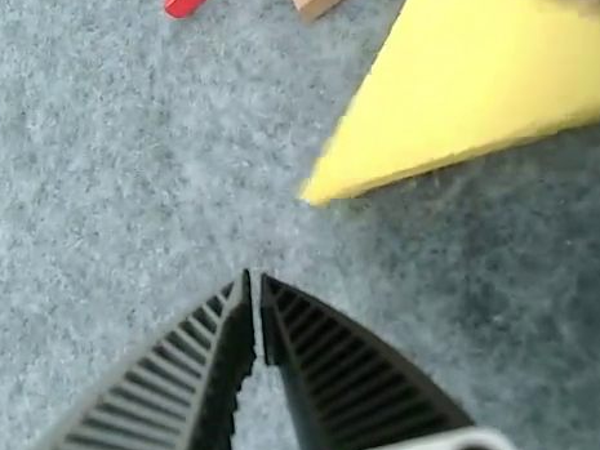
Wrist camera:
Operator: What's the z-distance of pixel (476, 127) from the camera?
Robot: Depth: 5.3 in.
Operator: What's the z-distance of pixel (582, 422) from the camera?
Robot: Depth: 5.1 in.
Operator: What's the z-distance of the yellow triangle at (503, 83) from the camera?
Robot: Depth: 5.2 in.
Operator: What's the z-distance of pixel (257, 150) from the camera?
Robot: Depth: 7.0 in.
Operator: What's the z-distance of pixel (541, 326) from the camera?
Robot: Depth: 5.3 in.
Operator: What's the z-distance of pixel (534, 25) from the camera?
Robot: Depth: 5.0 in.
